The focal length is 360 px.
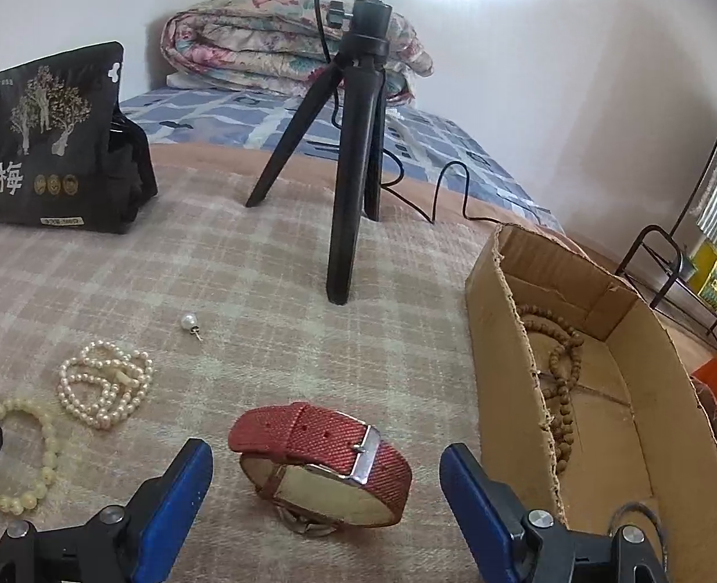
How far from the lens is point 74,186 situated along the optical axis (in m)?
0.192

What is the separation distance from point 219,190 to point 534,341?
0.293m

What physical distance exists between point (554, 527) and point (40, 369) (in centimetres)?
22.0

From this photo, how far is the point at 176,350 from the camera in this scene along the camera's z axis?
162 millimetres

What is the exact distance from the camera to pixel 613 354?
0.261 meters

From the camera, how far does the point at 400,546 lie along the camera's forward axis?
4.57 inches

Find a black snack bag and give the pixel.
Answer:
[35, 140]

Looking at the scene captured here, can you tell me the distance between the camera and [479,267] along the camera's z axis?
0.233m

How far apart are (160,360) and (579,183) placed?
6.242ft

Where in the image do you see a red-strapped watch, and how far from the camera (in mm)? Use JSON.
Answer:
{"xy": [321, 460], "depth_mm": 88}

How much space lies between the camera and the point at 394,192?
0.382 m

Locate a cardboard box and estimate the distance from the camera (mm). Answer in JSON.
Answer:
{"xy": [506, 350], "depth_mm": 161}

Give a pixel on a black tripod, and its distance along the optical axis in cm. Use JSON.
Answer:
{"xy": [350, 175], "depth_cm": 21.7}

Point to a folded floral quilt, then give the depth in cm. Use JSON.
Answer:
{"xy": [262, 41], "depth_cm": 77.8}

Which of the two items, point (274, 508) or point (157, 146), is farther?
point (157, 146)

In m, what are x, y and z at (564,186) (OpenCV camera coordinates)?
(1.023, -0.552, 1.517)

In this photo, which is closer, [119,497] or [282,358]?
[119,497]

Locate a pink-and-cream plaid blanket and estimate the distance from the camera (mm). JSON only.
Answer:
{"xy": [262, 304], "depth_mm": 204}

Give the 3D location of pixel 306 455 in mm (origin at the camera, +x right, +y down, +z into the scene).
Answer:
(-14, 44, 89)

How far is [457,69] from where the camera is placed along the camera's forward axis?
1238 millimetres

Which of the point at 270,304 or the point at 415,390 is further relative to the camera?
the point at 270,304

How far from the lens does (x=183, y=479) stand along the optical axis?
77 mm

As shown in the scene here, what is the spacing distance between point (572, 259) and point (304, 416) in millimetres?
253
